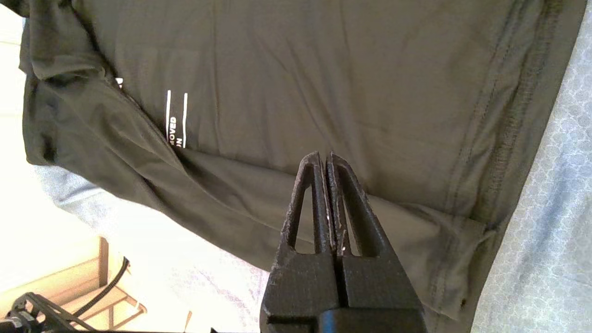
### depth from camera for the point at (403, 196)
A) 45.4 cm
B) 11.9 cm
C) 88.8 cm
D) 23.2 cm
D)

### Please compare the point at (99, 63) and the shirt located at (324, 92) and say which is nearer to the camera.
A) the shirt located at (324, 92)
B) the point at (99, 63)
A)

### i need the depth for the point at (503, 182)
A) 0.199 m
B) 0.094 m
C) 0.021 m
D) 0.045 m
A)

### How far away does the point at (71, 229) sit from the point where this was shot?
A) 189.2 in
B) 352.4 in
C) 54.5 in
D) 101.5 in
C)

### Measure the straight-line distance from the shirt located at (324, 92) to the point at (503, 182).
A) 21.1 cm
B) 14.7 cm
B)

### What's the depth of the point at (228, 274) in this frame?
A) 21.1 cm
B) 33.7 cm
B)

